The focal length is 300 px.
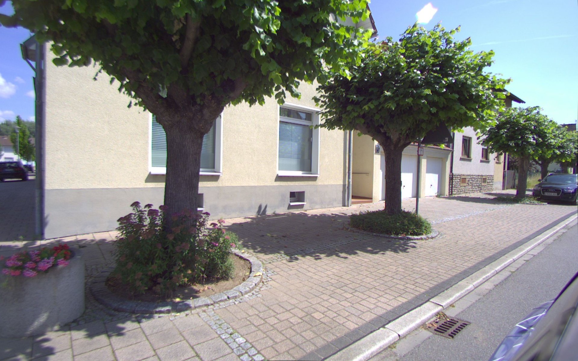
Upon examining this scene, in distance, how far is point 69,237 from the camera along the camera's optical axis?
18.8 feet

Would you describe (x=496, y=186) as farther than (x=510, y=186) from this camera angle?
No

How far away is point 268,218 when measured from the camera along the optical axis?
8.06m

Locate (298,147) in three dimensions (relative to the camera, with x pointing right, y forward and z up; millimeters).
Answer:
(461, 10204, 975)

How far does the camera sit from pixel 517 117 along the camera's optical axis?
1522 centimetres

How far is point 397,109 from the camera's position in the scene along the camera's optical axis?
646 centimetres

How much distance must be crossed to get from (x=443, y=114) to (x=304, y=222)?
3995 millimetres

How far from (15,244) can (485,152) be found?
25220mm

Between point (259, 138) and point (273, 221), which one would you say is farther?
point (259, 138)

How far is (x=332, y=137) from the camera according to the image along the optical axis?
34.8 feet

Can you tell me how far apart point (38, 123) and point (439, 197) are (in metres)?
15.9

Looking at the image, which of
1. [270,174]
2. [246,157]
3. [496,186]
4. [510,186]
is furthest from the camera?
[510,186]

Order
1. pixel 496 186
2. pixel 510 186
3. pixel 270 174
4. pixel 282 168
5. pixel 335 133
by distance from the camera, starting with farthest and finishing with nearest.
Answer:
pixel 510 186 > pixel 496 186 > pixel 335 133 > pixel 282 168 > pixel 270 174

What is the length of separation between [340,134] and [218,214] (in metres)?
5.42

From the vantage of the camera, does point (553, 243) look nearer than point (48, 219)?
No

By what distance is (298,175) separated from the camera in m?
9.64

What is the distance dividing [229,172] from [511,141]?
14.5m

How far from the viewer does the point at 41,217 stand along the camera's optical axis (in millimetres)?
5893

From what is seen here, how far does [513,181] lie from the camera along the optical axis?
2584 centimetres

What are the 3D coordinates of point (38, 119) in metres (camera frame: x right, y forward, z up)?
(-4.82, 5.85, 1.08)

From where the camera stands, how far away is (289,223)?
7.67 m

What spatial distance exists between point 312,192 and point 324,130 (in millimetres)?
2094

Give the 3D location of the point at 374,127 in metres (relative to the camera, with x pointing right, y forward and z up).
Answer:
(2.15, 7.19, 1.14)
